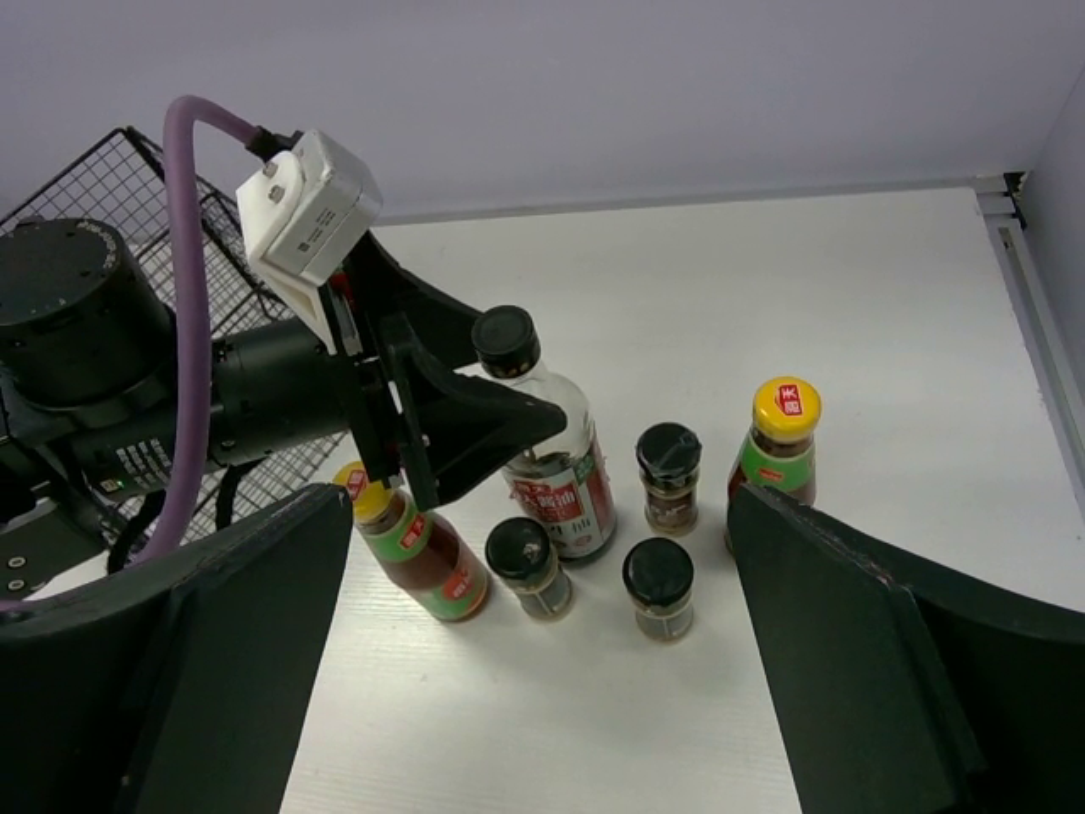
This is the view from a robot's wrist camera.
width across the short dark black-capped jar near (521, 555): 3.6 cm
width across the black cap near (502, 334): 2.9 cm
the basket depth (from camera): 81.1 cm
